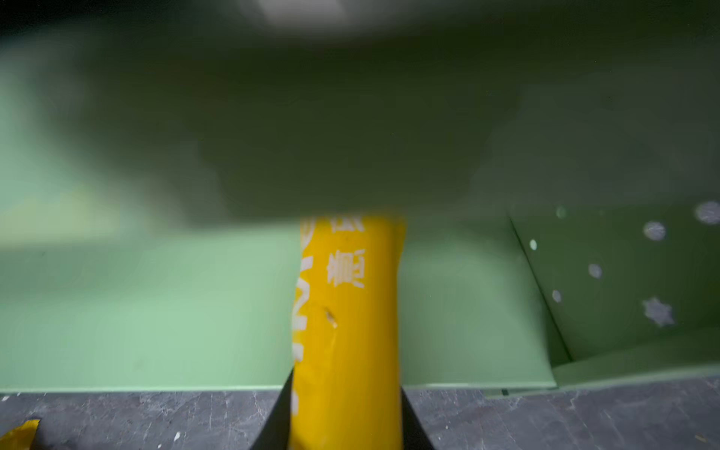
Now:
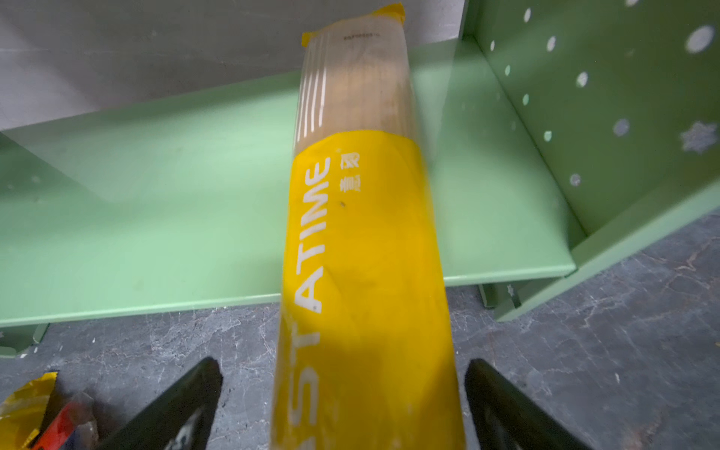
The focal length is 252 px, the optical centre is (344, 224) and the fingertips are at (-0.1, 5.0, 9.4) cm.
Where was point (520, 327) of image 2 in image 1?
[508, 404]
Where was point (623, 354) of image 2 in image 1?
[607, 440]
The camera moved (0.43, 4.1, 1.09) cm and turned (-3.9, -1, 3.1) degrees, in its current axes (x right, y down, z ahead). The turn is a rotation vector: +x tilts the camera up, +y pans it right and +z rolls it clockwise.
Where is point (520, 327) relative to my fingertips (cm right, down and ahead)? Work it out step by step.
In image 1: (508, 404)
Lens distortion: small, but non-square pixels can throw off triangulation
Estimated depth ≈ 21.7 cm
Right of the camera ≈ 15.2 cm
Down from the camera ≈ 8.3 cm
From the fingertips = (right, down, depth) - fingertips = (15.2, 8.3, 21.7) - (-0.1, 5.0, 9.4) = (15.3, 3.3, 12.3) cm
Is that point where the fingertips would close? no
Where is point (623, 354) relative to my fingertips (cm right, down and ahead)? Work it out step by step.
In image 1: (607, 440)
Lens distortion: small, but non-square pixels can throw off triangulation
Estimated depth ≈ 19.7 cm
Right of the camera ≈ 21.9 cm
Down from the camera ≈ 9.4 cm
From the fingertips = (right, down, depth) - fingertips = (21.9, 9.4, 19.7) - (-0.1, 5.0, 9.4) = (22.0, 4.4, 10.3) cm
Is that point where the fingertips would close? no
